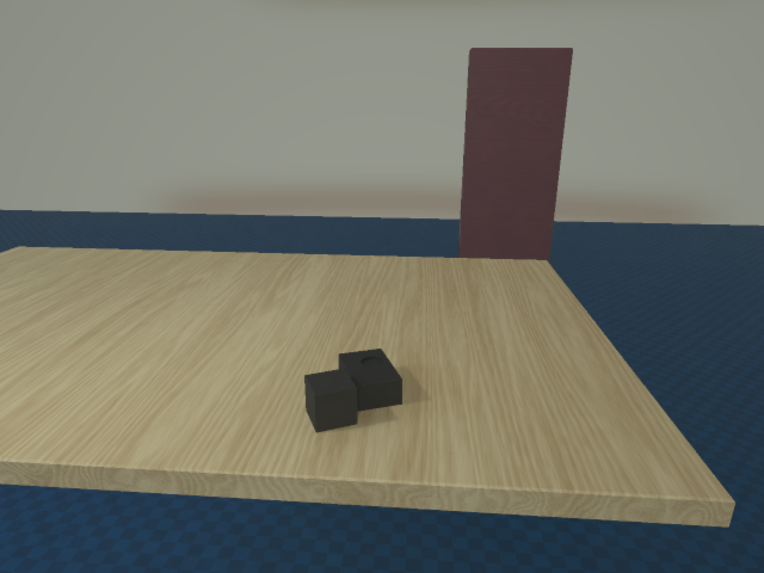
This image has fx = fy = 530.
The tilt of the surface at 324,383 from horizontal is 0 degrees.
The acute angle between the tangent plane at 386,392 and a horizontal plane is 90 degrees.
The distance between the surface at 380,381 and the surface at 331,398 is 7 cm.
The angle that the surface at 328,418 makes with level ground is 90 degrees.
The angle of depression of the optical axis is 19 degrees.
